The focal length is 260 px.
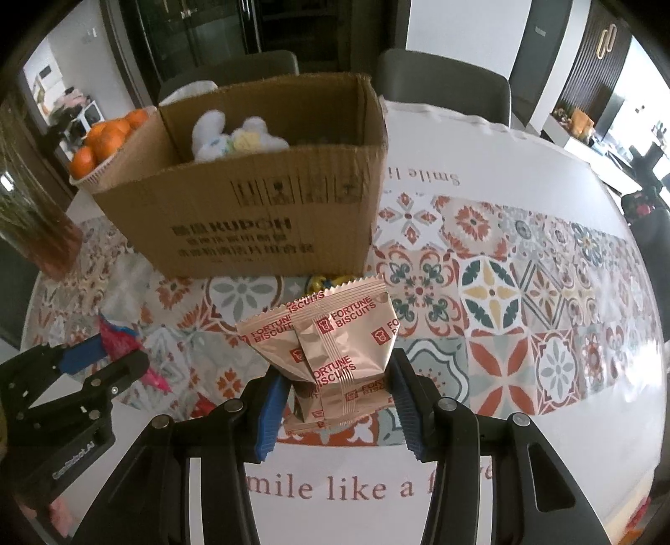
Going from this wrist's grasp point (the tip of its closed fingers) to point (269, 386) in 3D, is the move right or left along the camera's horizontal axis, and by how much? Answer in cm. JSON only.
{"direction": "left", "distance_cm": 2.6}

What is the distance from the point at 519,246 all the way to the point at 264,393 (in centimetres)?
35.0

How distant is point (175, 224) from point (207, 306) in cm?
10.7

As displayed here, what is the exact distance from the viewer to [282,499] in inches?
6.85

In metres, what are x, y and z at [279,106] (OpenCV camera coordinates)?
(-0.062, -0.188, 0.214)

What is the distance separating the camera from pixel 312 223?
0.180m

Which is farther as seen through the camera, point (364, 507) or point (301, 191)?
point (364, 507)

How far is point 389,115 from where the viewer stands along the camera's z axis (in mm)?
406

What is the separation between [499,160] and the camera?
1.195 feet

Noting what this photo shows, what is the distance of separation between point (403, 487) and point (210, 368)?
0.217m

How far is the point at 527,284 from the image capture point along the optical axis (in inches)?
10.30

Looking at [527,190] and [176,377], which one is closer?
[176,377]

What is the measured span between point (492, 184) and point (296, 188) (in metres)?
0.343

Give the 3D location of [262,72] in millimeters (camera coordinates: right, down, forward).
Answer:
(-164, -462, 390)

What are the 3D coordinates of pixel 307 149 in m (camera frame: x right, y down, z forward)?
(-0.016, -0.074, 0.123)

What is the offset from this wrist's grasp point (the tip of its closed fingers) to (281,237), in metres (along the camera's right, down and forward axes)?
(-0.046, -0.076, 0.067)

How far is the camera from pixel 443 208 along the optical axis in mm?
306

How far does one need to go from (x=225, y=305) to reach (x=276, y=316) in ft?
0.572

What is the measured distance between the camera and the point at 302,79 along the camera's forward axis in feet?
0.615

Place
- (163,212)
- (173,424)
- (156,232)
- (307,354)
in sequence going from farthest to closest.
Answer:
(156,232) → (163,212) → (307,354) → (173,424)

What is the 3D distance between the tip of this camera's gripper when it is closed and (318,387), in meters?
0.034

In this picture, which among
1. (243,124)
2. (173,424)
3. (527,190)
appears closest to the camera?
(173,424)

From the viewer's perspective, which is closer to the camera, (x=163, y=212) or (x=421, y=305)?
(x=163, y=212)

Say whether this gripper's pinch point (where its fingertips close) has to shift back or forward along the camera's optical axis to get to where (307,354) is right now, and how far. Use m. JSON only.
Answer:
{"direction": "back", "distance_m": 0.031}

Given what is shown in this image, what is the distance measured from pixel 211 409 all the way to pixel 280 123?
0.294m

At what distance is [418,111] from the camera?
1.383ft

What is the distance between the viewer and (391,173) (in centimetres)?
33.1
